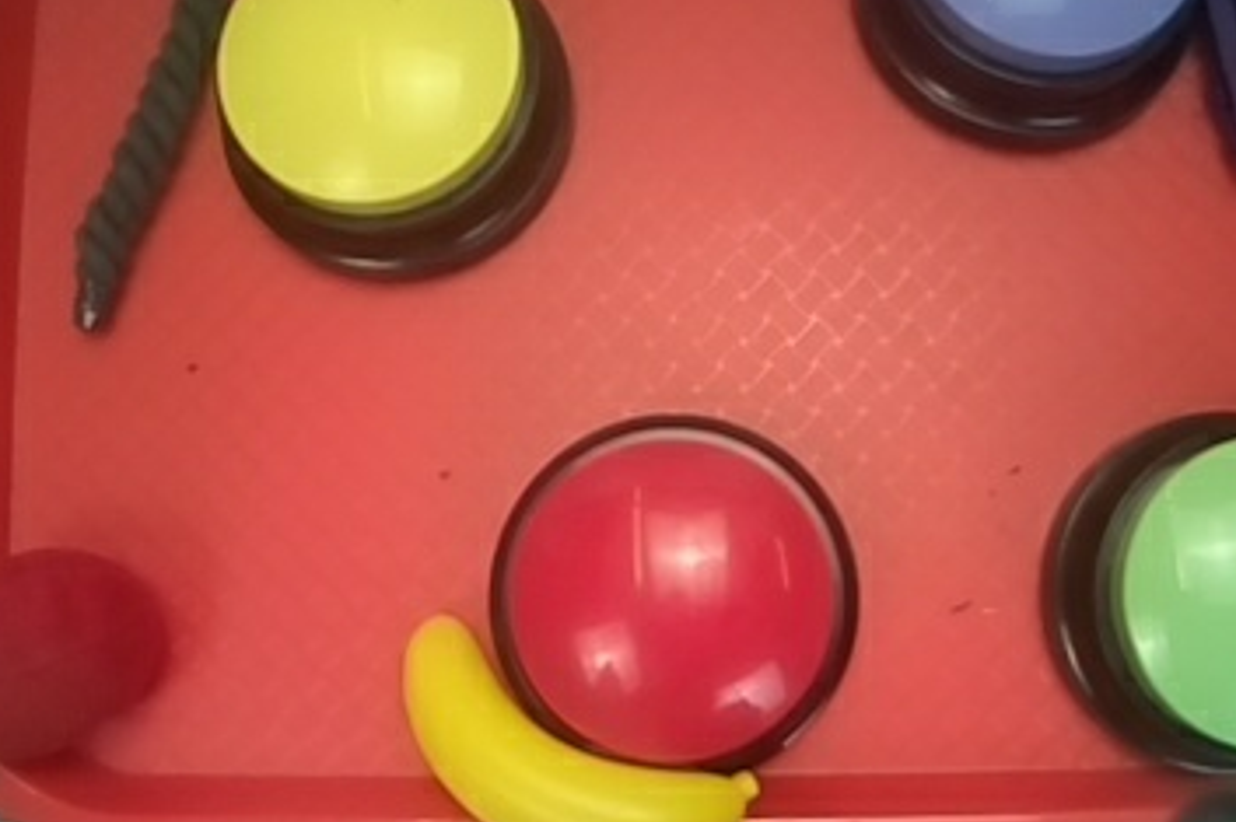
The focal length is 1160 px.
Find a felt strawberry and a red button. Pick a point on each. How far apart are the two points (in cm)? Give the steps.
Felt strawberry: at (22, 659), depth: about 24.1 cm
Red button: at (677, 585), depth: about 24.1 cm
Offset across the image: about 14.1 cm
Depth offset = 24.1 - 24.1 = 0.0 cm
Distance = sqrt(offset across the image^2 + depth offset^2) = sqrt(14.1^2 + 0.0^2) = 14.1 cm
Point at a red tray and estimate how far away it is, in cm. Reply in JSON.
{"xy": [821, 267], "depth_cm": 28.7}
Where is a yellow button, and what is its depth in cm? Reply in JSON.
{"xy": [372, 61], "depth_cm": 25.2}
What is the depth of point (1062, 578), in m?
0.277
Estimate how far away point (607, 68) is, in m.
0.289
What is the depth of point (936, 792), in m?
0.277
